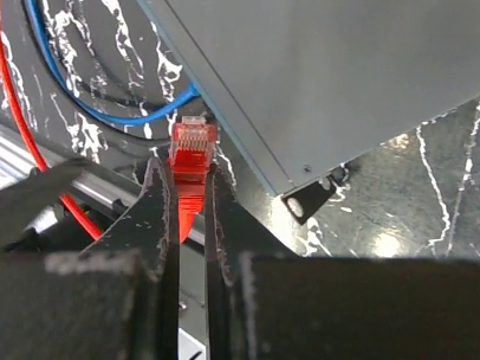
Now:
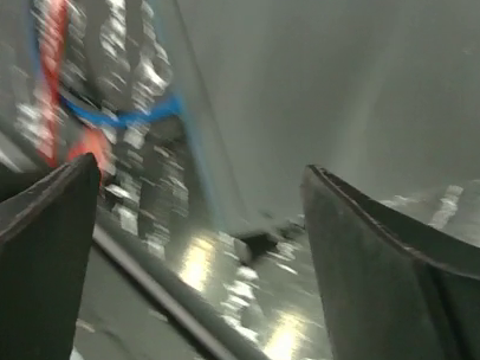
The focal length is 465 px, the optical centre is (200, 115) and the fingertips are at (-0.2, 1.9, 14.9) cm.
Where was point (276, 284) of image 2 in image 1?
[339, 226]
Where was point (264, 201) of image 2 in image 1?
[300, 158]
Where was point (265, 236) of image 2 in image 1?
[317, 186]
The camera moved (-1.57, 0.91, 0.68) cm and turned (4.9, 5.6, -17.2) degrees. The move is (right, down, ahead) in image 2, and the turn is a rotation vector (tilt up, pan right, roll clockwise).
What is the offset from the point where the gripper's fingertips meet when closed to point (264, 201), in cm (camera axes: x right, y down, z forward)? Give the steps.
In image 1: (300, 158)
Lens distortion: small
Corrected for the turn = (300, 158) rotated by (-4.9, -5.6, 17.2) degrees = (232, 218)
Shift in x = 232 - 264 = -32 px
Pixels from centre = 232 - 200 = 32 px
Depth = (focal length * move right - pixels from centre * move ahead) / shift = (465 * (-1.57) - 32 * 0.68) / (-32) = (-730.05 - 21.76) / (-32) = -751.81 / (-32) = 23.5 cm
Right of the camera = (x - centre x) * depth / focal length = (264 - 200) * 23.5 / 465 = 3.2 cm
Down from the camera = (y - centre y) * depth / focal length = (201 - 115) * 23.5 / 465 = 4.3 cm
From the fingertips = (right, down, depth) - fingertips = (3.2, 4.3, 23.5) - (-0.2, 1.9, 14.9) = (3.4, 2.4, 8.6) cm
Would the fingertips close on that exact spot? no
